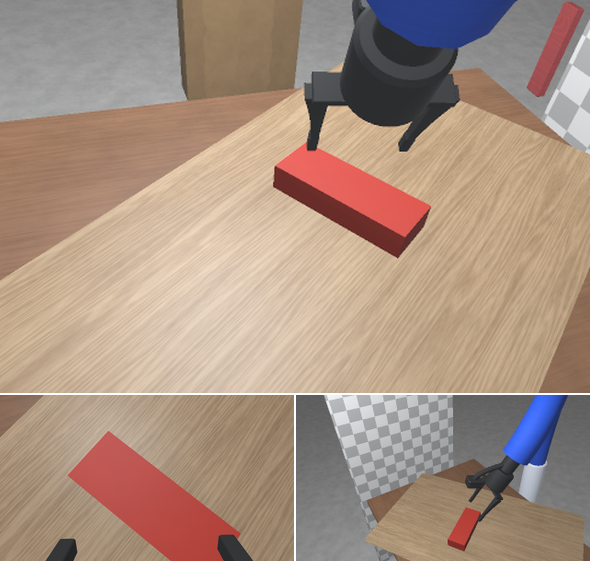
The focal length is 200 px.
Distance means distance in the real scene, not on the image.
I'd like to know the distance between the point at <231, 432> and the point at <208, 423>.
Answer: around 1.1 inches
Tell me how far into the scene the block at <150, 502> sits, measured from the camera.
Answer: around 6.6 inches
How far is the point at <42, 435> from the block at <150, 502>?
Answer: around 5.4 inches
